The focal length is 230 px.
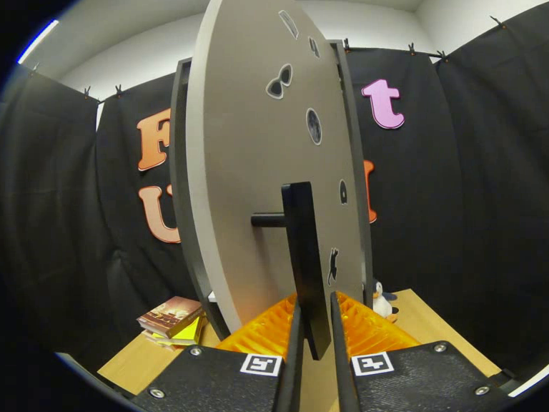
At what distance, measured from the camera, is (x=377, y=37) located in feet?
3.022

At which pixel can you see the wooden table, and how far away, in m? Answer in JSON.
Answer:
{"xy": [428, 330], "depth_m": 0.553}

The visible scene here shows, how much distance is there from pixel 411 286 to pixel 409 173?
2.002 feet

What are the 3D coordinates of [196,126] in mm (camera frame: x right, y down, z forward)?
(-43, -46, 112)

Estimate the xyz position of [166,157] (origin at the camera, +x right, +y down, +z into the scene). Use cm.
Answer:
(-49.4, -23.5, 95.4)

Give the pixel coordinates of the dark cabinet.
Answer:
(179,166)

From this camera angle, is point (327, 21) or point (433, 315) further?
point (327, 21)

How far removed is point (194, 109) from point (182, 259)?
3.532 ft

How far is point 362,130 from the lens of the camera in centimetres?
87.7

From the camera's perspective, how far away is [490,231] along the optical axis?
0.711 meters

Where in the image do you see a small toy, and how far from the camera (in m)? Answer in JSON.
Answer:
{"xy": [382, 301], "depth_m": 0.634}

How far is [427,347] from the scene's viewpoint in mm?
57

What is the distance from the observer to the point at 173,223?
1.021m

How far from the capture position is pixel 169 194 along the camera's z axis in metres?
1.002

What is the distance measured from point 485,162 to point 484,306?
2.678 ft

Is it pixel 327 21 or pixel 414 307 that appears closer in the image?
pixel 414 307

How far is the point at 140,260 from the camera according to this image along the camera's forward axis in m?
1.060

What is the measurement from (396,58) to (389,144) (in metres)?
0.572

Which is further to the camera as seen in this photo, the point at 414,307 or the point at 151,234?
the point at 151,234

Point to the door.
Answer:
(257,166)

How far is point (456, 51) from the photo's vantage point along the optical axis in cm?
67.1

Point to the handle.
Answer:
[305, 259]
